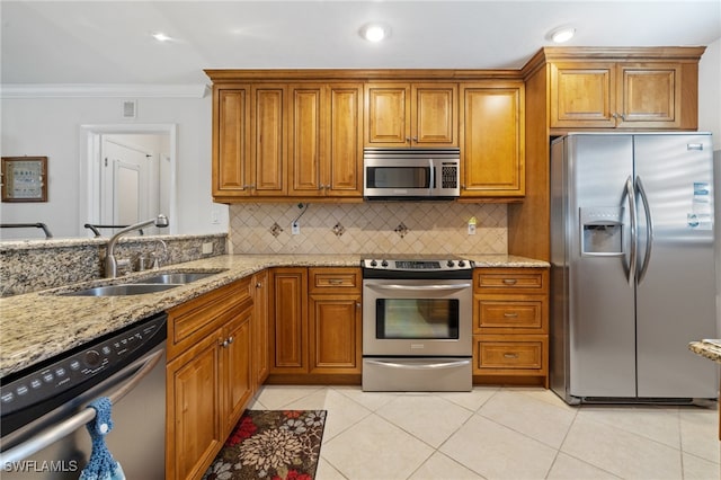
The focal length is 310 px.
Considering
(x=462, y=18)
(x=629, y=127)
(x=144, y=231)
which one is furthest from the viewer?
(x=144, y=231)

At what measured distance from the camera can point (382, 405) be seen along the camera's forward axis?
6.67 feet

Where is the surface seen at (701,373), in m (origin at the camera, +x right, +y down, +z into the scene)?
(2.18, 0.85, 1.96)

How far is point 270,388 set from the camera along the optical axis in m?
2.26

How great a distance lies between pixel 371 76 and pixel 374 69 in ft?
0.18

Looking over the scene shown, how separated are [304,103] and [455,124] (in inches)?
49.5

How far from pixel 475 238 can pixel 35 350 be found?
2841mm

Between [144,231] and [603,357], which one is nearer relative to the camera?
[603,357]

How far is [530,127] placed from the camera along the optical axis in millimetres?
2438

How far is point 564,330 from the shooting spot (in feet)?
6.73

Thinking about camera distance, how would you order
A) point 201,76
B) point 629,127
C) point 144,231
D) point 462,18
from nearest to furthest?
point 462,18, point 629,127, point 201,76, point 144,231

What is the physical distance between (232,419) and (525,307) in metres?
2.01

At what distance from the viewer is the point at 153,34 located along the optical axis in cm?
208

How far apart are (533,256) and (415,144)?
1.30 m

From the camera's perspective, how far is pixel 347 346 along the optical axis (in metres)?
2.24

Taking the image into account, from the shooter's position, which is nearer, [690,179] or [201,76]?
[690,179]

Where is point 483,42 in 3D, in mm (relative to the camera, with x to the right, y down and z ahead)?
(857, -1373, 2129)

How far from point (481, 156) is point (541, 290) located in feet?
3.75

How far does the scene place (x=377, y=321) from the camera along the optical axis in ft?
7.23

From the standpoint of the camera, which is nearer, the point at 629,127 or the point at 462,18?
the point at 462,18

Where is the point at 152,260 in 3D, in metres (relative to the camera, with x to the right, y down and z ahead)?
(-1.28, 0.13, 1.89)

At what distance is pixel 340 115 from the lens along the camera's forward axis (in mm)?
2523

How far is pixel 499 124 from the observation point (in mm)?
2516
